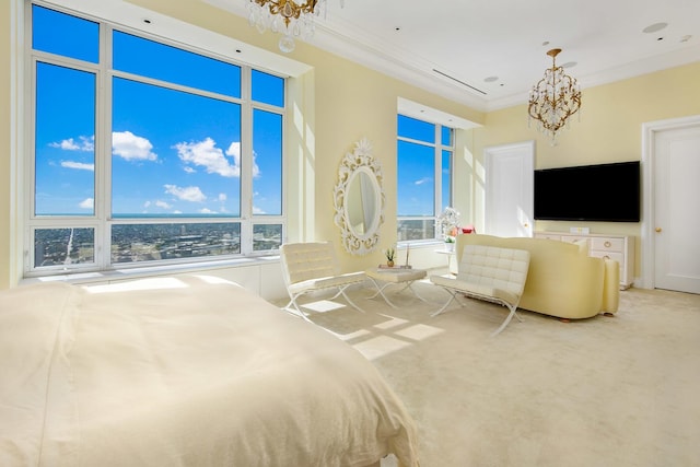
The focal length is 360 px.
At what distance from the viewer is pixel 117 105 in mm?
3756

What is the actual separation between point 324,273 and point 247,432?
3.45 m

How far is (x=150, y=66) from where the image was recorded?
397 centimetres

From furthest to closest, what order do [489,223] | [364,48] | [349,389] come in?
[489,223] > [364,48] > [349,389]

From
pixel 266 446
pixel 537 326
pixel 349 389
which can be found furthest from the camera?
pixel 537 326

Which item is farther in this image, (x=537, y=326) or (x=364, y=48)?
(x=364, y=48)

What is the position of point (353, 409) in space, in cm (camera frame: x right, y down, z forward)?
(1, 55, 111)

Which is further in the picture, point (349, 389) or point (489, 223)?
point (489, 223)

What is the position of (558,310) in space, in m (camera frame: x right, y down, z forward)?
(2.20, 0.81, 3.77)

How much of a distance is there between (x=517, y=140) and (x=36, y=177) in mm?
7260

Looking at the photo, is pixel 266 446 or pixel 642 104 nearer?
pixel 266 446

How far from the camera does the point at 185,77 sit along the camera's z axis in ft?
13.8

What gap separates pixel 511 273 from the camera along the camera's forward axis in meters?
3.75

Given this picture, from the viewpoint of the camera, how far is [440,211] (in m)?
7.54

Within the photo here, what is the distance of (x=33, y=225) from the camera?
3.35m

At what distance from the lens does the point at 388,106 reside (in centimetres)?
566

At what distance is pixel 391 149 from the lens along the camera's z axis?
5.74 metres

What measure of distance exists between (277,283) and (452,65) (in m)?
4.32

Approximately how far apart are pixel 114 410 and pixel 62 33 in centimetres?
411

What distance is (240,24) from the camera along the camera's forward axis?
4.00 m

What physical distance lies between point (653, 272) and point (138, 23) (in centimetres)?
743

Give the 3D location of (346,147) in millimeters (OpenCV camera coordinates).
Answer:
(-55, -1243, 5137)

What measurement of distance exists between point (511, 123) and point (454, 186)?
65.5 inches
